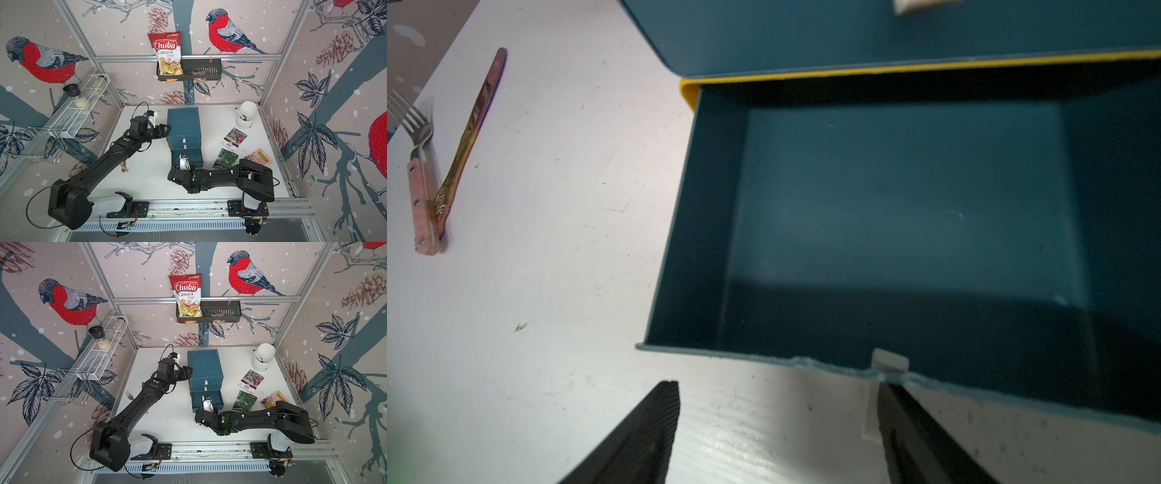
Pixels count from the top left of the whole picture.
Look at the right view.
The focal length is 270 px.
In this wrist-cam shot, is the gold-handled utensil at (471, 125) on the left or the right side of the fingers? Left.
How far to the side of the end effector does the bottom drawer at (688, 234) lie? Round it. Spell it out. Four centimetres left.
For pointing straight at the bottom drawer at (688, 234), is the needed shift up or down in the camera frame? Up.
